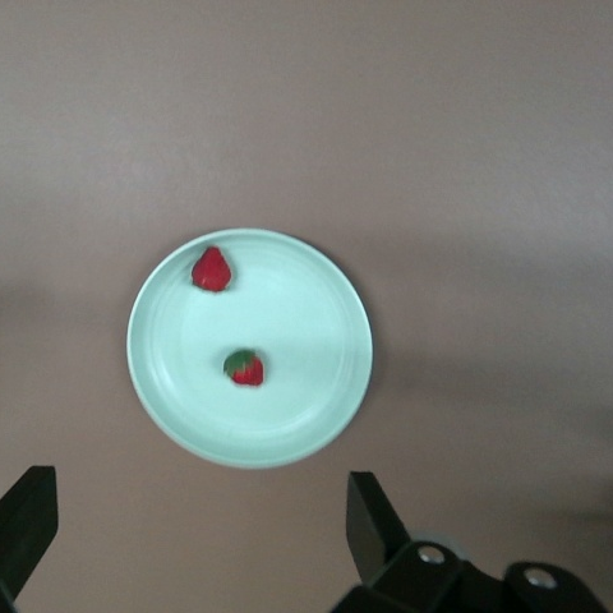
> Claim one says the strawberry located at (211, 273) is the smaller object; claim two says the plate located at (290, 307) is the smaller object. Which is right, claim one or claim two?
claim one
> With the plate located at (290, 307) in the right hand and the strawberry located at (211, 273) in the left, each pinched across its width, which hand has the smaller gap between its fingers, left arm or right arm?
left arm
